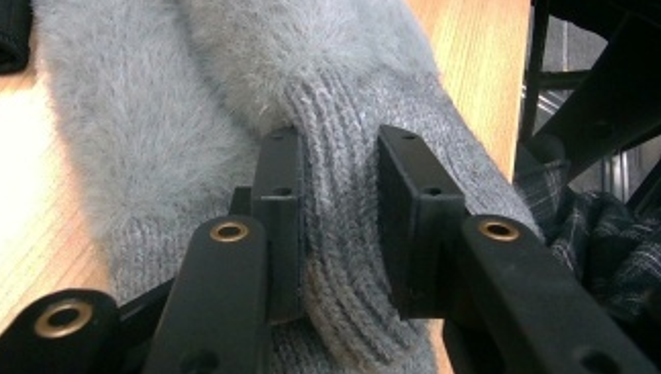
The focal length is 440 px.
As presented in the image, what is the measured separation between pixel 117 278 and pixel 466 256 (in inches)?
3.32

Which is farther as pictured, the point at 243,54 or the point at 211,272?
the point at 243,54

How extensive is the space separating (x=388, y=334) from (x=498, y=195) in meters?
0.051

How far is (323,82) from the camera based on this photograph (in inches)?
4.53

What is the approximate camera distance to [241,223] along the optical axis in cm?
7.5

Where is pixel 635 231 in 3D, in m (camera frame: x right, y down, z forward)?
(0.168, 0.025, 0.251)

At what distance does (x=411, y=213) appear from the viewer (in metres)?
0.083

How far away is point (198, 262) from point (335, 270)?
1.50 inches

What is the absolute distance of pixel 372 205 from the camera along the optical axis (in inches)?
4.07

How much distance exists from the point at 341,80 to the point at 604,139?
38.9cm

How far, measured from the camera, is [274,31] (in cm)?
12.1

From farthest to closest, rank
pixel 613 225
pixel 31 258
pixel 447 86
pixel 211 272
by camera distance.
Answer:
1. pixel 613 225
2. pixel 447 86
3. pixel 31 258
4. pixel 211 272

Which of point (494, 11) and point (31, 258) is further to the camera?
point (494, 11)

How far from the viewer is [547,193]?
0.276 m

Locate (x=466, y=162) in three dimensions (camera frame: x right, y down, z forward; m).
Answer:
(0.038, -0.007, 0.127)

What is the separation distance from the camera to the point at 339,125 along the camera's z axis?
108mm

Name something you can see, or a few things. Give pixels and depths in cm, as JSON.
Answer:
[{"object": "ribbed cuff", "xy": [341, 234], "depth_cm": 9.9}]

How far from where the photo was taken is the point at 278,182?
0.085 metres
